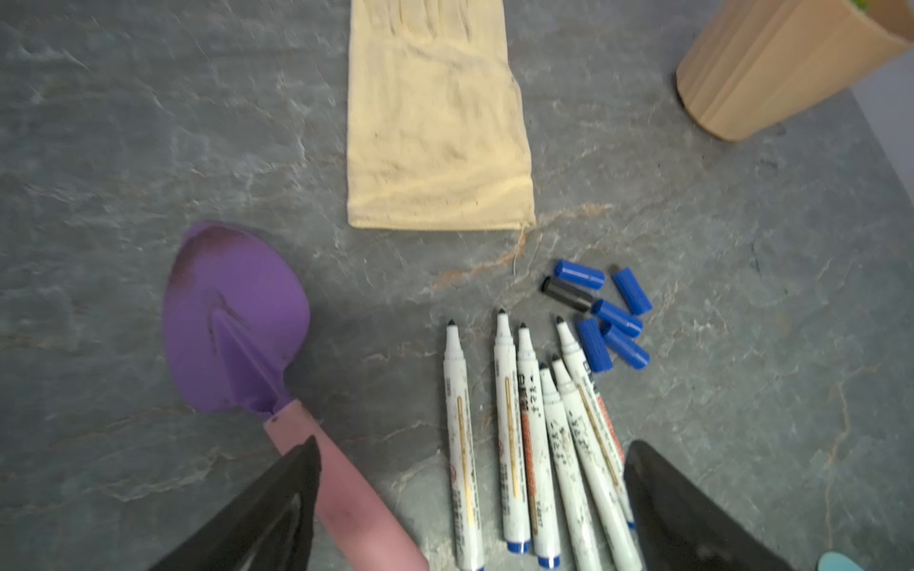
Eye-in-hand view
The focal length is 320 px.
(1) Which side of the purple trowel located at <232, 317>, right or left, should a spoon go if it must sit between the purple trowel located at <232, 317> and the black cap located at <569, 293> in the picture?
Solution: right
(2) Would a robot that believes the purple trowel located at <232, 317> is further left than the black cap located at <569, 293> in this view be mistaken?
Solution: no
